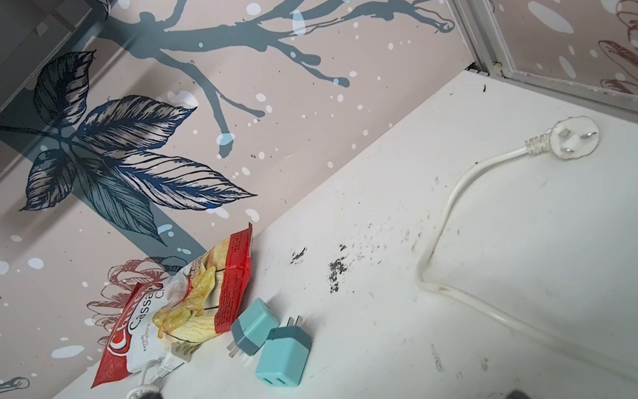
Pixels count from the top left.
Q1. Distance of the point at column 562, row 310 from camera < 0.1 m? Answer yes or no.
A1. no

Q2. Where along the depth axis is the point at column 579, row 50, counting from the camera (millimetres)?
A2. Somewhere near 361 mm.

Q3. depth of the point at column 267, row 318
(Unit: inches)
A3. The point at column 267, row 318 sits about 14.5 in away.

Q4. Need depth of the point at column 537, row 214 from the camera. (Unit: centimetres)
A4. It's roughly 25.9 cm from the lens.

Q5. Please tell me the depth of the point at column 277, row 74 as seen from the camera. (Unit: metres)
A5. 0.536 m, roughly.

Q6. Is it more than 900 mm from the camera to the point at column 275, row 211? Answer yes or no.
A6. no

